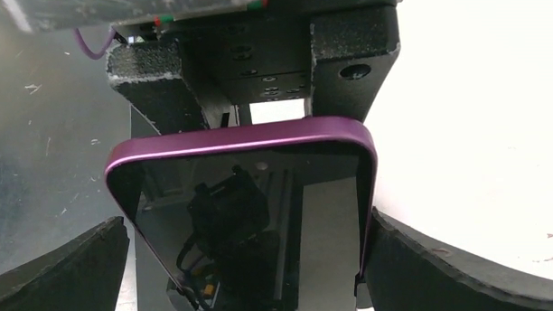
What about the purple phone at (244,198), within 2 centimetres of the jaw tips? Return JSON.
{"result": false}
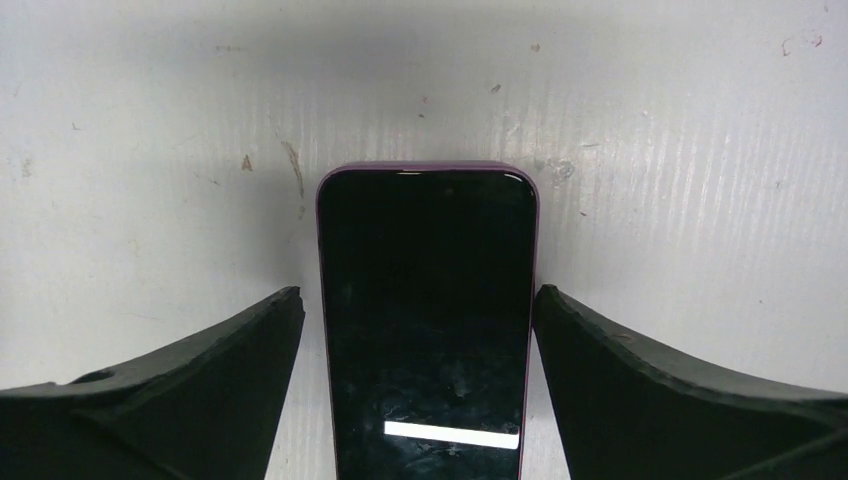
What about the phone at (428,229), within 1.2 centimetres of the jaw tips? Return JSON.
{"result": false}
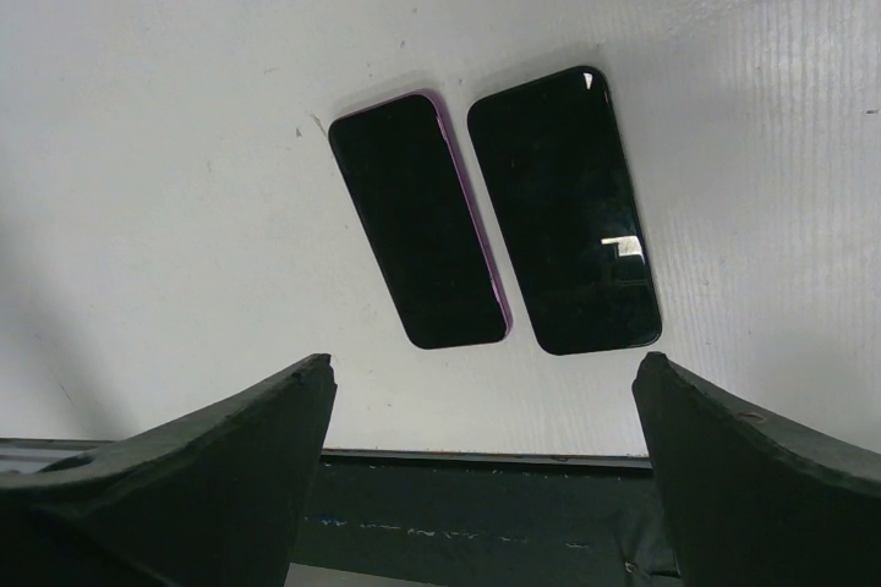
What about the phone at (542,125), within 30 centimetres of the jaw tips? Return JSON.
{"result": true}
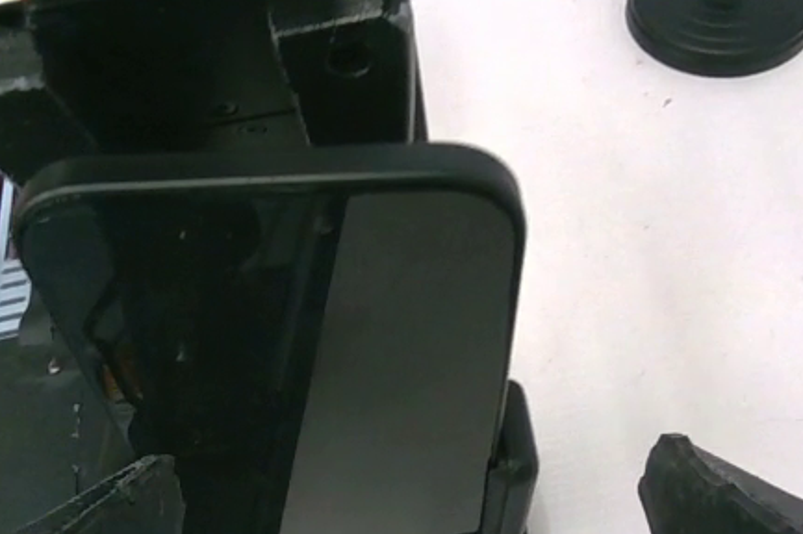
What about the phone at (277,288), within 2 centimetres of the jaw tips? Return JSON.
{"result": false}
